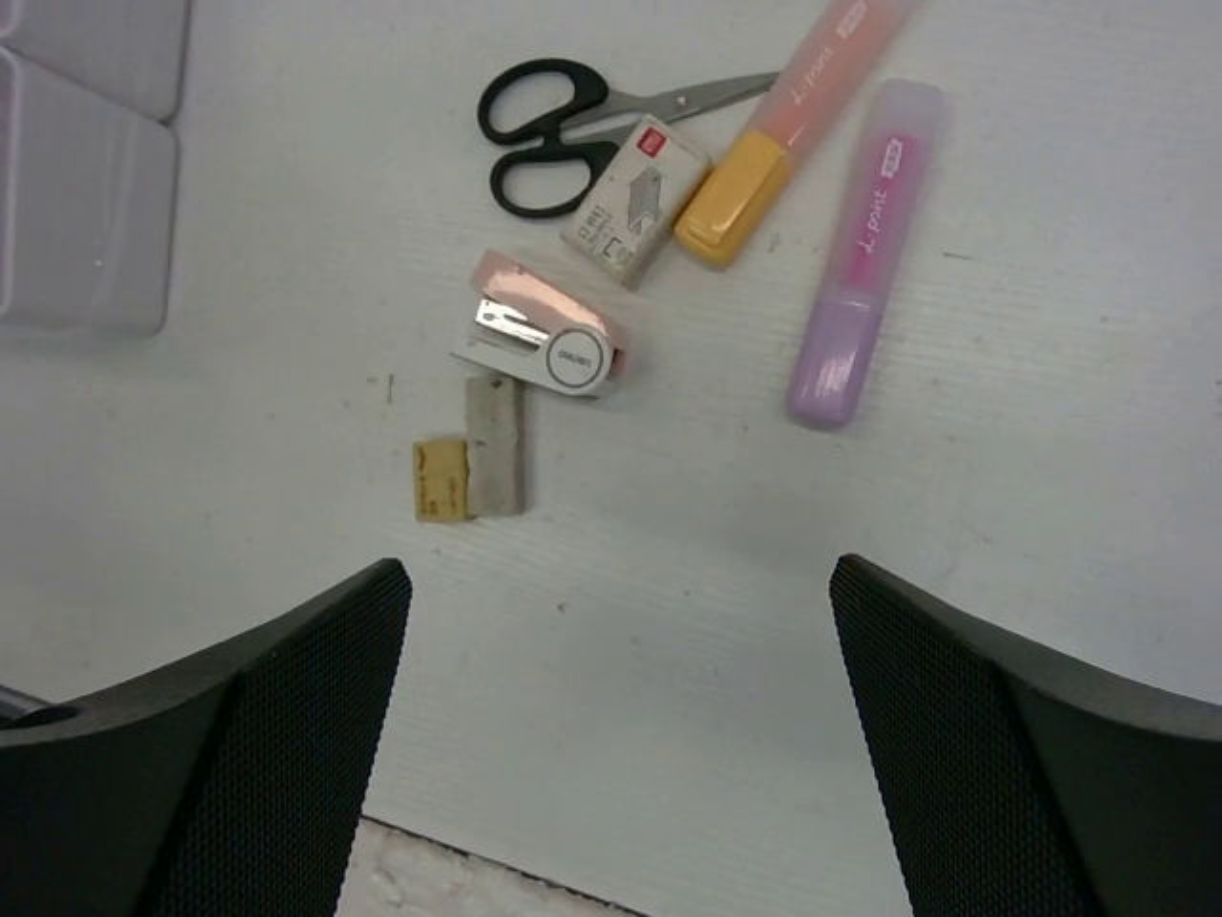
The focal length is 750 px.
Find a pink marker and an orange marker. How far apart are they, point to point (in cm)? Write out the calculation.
Pink marker: pixel (905, 115), depth ≈ 25.5 cm
Orange marker: pixel (846, 42), depth ≈ 25.1 cm
Difference across the image ≈ 3.1 cm
Depth difference = 25.5 - 25.1 = 0.4 cm
Distance = √(difference across the image² + depth difference²) = √(3.1² + 0.4²) = 3.1 cm
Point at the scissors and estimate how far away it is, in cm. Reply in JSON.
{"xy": [596, 104], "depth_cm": 28.0}
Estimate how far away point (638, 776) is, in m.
0.295
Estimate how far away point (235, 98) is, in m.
0.317
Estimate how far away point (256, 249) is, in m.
0.320
